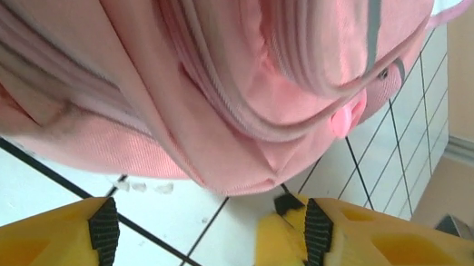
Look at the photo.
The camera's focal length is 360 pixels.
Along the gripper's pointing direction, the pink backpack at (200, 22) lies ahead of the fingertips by 4.0 cm.
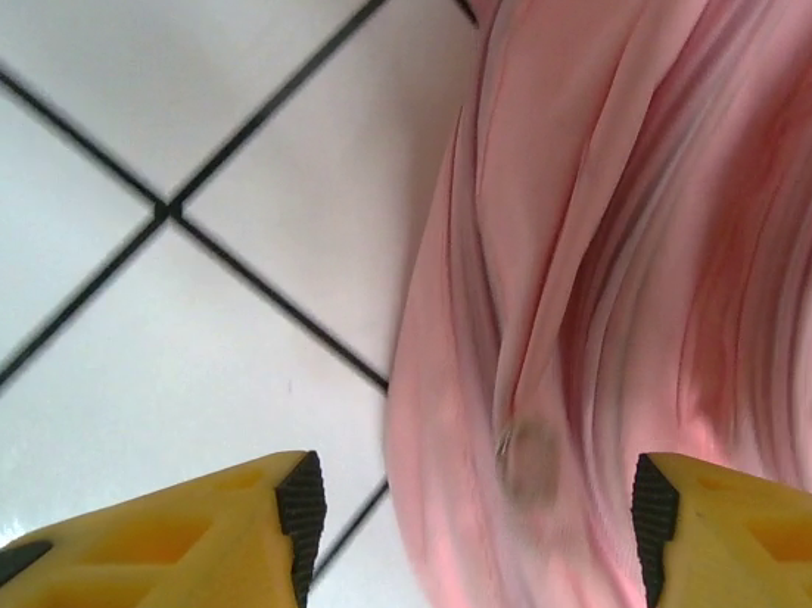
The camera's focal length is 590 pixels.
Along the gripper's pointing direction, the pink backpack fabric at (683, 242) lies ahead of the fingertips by 4.9 cm.
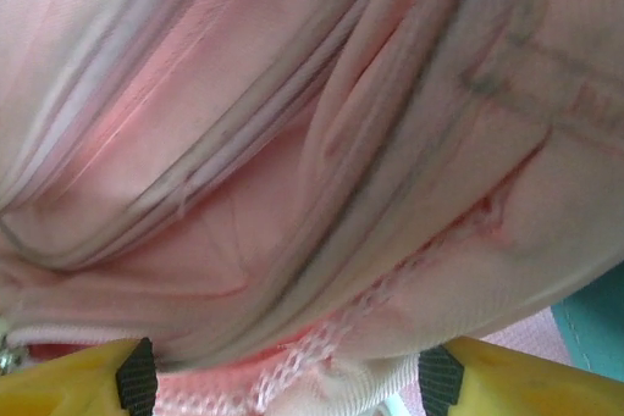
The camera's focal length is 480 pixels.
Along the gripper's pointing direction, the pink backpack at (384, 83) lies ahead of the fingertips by 2.1 cm.
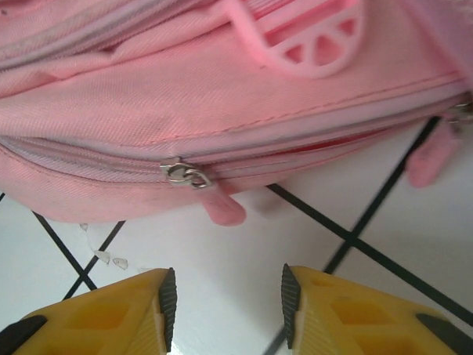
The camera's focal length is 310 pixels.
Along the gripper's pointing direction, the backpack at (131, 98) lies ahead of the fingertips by 2.3 cm.
